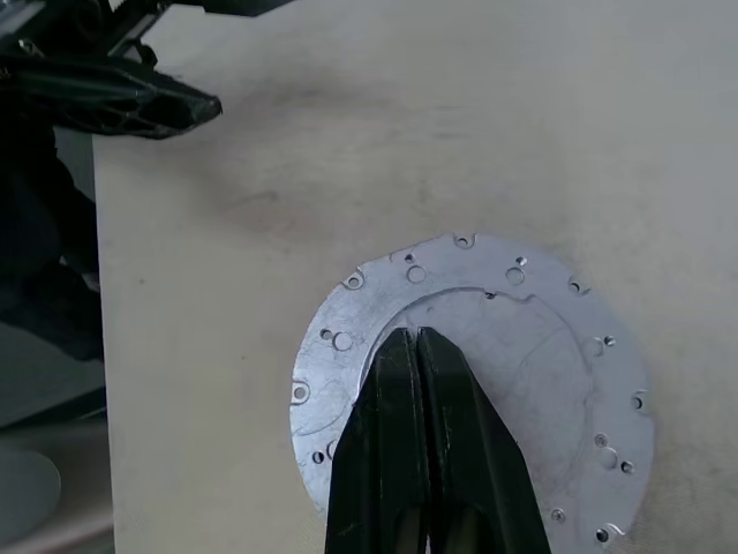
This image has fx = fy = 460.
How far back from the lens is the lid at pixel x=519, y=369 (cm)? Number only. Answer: 10.4
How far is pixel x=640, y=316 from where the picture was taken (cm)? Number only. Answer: 16.3
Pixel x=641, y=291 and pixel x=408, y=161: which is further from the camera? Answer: pixel x=408, y=161
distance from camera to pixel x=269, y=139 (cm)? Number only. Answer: 24.3
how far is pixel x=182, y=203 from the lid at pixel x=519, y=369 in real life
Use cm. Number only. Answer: 18.9
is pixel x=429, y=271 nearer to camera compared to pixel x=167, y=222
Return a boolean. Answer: true
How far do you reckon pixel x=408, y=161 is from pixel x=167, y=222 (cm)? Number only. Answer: 12.3
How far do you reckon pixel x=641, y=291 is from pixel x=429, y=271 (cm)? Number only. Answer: 10.7
